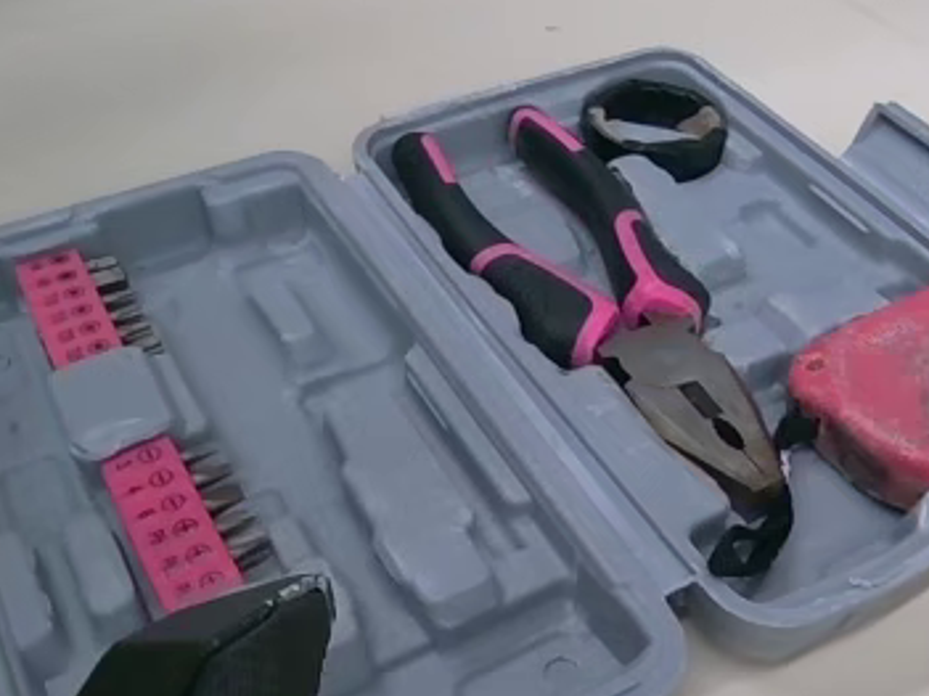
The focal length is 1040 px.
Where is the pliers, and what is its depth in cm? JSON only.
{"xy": [639, 337], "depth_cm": 24.9}
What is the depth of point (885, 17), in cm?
40.4
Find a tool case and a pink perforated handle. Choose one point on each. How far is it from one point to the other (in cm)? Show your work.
Tool case: at (509, 541), depth ~ 21.3 cm
Pink perforated handle: at (186, 562), depth ~ 20.3 cm
Offset across the image ~ 6.3 cm
Depth offset = 21.3 - 20.3 = 1.0 cm
Total distance = sqrt(offset across the image**2 + depth offset**2) = sqrt(6.3**2 + 1.0**2) = 6.4 cm
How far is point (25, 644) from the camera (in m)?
0.192
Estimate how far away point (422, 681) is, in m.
0.195
